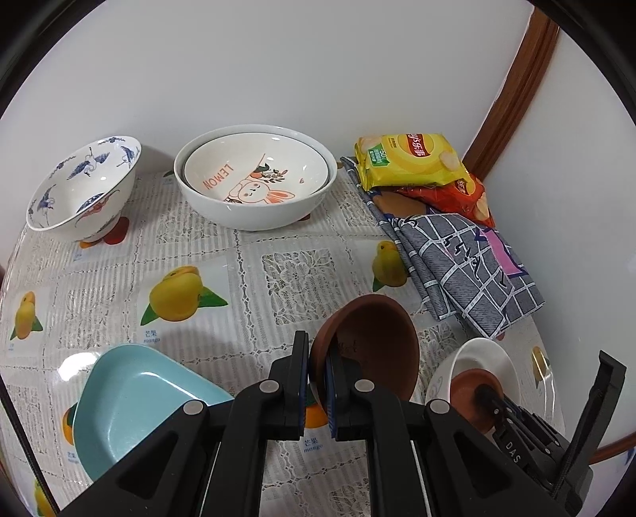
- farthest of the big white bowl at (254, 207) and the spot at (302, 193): The spot at (302, 193)
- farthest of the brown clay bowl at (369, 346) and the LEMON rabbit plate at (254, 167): The LEMON rabbit plate
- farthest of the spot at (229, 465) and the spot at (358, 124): The spot at (358, 124)
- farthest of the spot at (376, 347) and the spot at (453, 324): The spot at (453, 324)
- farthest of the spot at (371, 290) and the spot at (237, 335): The spot at (371, 290)
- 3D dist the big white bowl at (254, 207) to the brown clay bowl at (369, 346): 15.4 cm
